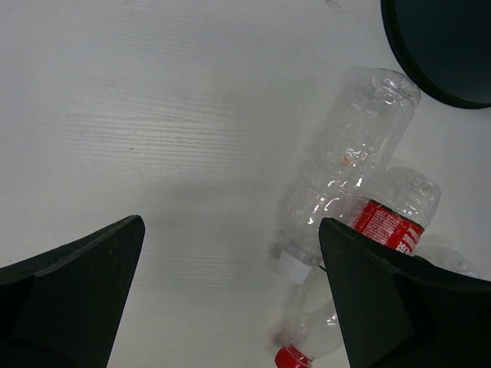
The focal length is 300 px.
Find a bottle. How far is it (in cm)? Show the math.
Pixel: (377, 113)
Edges: (285, 276), (399, 73)
Size in the image = sqrt((399 - 285)**2 + (276 - 73)**2) = 233 px
True size ~ 22.2 cm
Distance from the camera = focal length * true size / size in the image = 300 * 22.2 / 233 = 28.6 cm
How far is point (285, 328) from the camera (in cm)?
31.6
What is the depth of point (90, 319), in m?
0.100
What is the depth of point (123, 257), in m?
0.125
